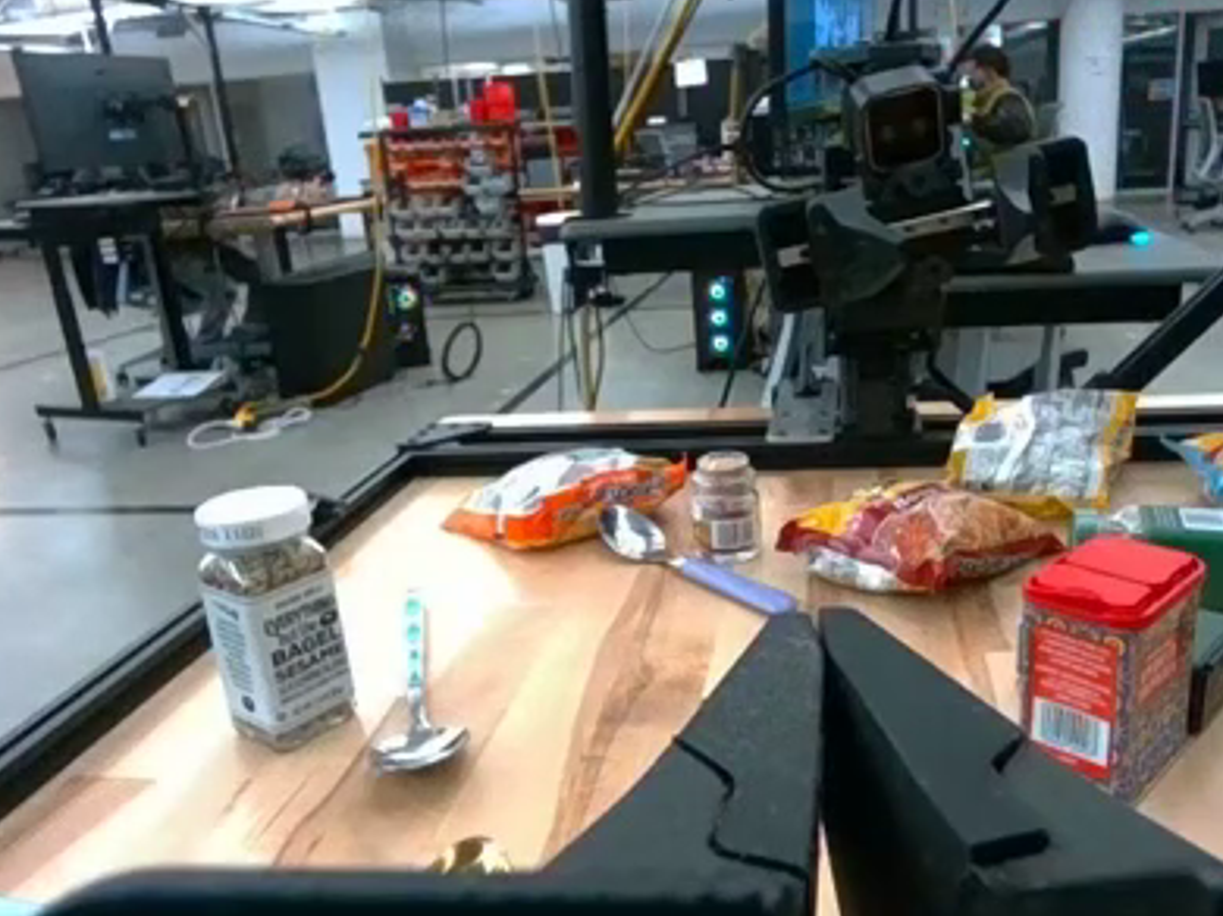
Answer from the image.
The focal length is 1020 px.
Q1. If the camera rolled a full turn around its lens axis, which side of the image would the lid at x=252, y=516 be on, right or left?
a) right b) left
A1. b

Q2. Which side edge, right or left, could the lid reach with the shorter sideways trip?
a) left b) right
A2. a

